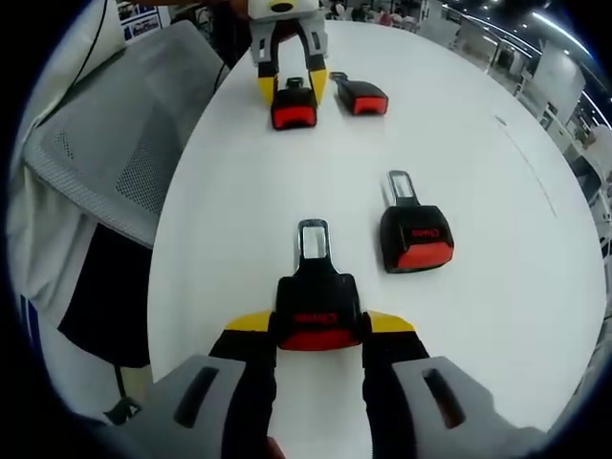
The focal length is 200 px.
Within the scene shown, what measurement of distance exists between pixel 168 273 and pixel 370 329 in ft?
0.538

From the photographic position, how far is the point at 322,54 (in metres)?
0.184

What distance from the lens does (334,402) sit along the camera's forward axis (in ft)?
0.334

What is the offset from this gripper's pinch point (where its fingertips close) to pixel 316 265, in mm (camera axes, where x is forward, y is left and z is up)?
(14, 0, 36)

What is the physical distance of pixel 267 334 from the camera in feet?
0.273

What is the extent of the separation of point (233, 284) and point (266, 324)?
6.2cm

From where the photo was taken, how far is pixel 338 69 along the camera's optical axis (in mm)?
317

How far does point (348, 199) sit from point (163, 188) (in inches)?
8.94

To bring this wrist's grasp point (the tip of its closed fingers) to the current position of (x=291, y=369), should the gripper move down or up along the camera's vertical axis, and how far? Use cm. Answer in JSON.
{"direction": "down", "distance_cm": 3.4}

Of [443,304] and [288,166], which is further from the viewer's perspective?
[288,166]

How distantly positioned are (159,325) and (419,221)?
22.3 centimetres

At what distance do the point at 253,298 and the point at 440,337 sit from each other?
0.149m

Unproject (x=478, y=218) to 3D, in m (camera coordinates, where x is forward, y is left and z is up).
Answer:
(0.168, -0.185, 0.012)

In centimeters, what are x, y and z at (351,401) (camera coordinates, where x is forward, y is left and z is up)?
(10.2, -2.8, -12.1)

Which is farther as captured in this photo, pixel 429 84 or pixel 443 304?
pixel 429 84

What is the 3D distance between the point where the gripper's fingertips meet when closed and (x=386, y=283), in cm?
5.9

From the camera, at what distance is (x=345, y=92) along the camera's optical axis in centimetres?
21.9

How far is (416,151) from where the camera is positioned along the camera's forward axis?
210 mm

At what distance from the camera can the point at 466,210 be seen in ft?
0.564

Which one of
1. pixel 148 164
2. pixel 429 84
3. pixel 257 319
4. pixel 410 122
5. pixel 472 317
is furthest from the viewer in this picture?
pixel 429 84

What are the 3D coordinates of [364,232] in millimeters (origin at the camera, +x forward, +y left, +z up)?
(161, -43, -3)

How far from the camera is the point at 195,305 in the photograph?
132 mm

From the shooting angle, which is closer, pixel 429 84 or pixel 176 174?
pixel 176 174

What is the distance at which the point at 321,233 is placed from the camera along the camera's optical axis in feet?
0.500

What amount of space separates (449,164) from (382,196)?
122mm

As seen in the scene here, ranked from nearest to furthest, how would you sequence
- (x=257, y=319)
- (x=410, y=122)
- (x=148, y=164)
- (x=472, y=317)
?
(x=257, y=319), (x=472, y=317), (x=148, y=164), (x=410, y=122)

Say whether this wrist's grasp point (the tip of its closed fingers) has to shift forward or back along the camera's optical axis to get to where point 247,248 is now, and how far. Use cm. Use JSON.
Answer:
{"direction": "forward", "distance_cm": 2.9}
